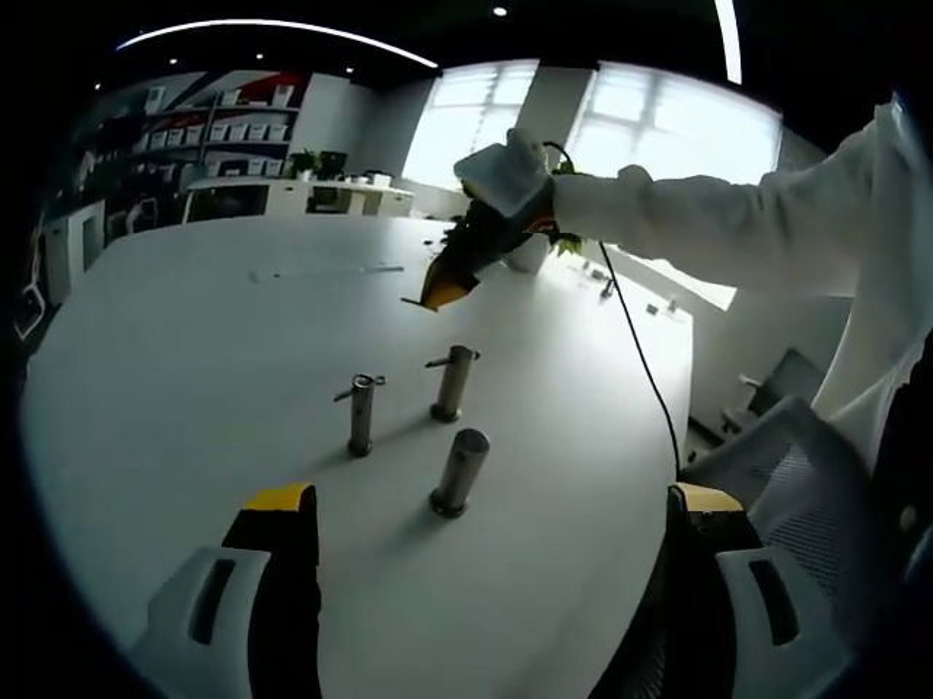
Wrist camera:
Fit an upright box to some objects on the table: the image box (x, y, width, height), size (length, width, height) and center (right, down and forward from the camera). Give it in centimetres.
metal cylindrical pin: [429, 428, 61, 90], [2.0, 1.7, 6.4], [-0.7, 7.7, 17.2] cm
metal cylindrical pin: [334, 374, 51, 83], [2.4, 1.3, 6.2], [-7.2, 4.6, 19.2] cm

